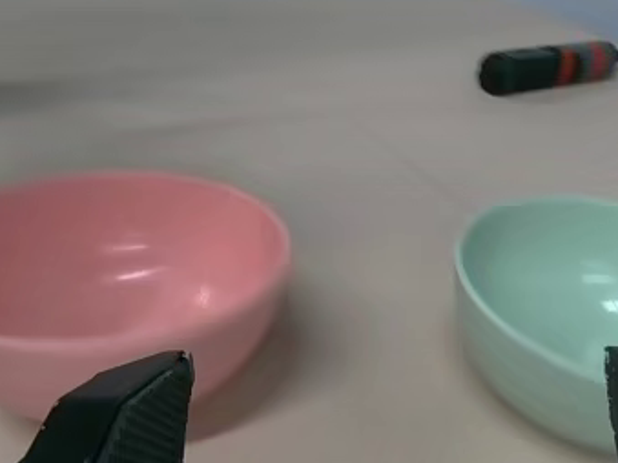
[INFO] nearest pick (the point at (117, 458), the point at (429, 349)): The point at (117, 458)
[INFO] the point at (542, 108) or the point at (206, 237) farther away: The point at (542, 108)
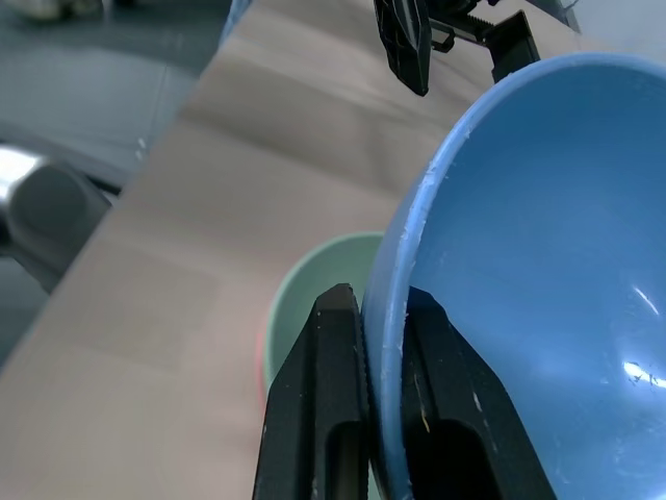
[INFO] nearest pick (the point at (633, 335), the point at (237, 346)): The point at (633, 335)
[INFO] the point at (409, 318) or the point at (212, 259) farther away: The point at (212, 259)
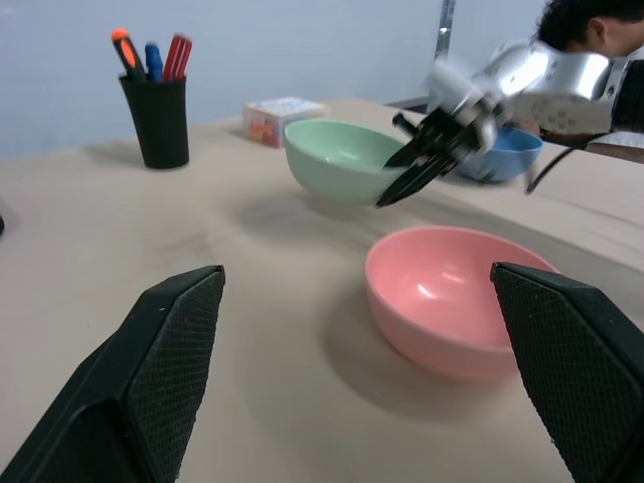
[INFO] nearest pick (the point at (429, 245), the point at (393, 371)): The point at (393, 371)
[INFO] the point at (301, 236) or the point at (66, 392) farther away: The point at (301, 236)
